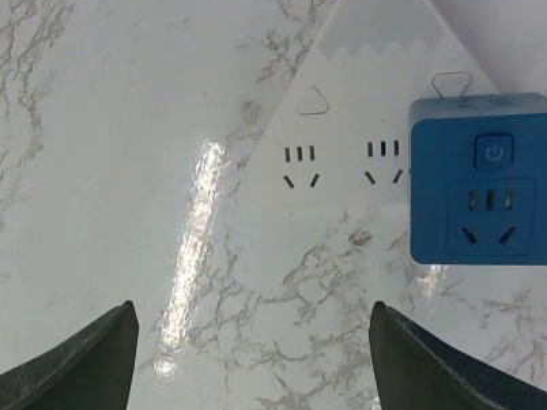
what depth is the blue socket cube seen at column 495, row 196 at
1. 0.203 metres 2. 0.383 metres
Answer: 1. 0.203 metres
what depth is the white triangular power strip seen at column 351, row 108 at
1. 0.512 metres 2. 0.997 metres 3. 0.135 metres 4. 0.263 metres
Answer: 4. 0.263 metres
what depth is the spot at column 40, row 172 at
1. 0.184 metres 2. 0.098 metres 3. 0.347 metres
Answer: 3. 0.347 metres
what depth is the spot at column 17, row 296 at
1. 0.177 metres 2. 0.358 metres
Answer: 2. 0.358 metres
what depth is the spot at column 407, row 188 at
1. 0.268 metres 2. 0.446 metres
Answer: 1. 0.268 metres
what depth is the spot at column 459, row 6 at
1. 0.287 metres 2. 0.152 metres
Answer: 1. 0.287 metres
